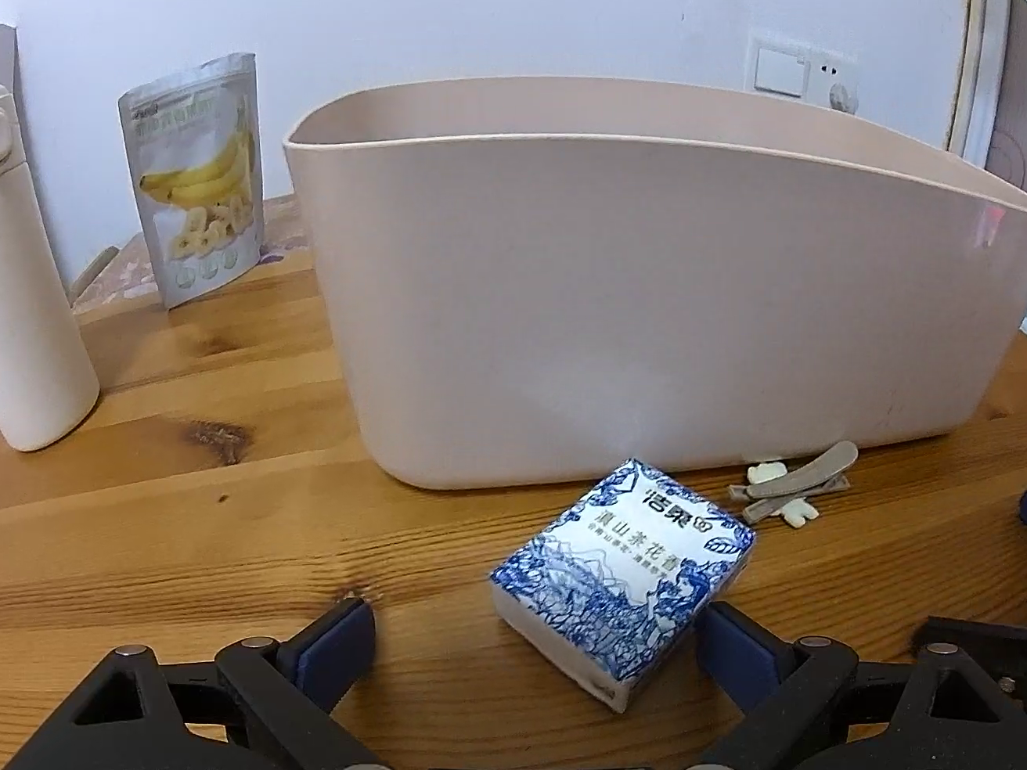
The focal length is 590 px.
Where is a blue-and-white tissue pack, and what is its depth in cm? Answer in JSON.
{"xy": [607, 588], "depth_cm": 14.5}
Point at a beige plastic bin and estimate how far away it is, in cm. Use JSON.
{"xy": [568, 277], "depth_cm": 13.5}
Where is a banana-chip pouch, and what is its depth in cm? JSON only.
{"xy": [189, 125], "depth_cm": 26.5}
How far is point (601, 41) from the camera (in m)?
0.477
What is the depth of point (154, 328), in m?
0.299
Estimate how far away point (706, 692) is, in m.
0.145
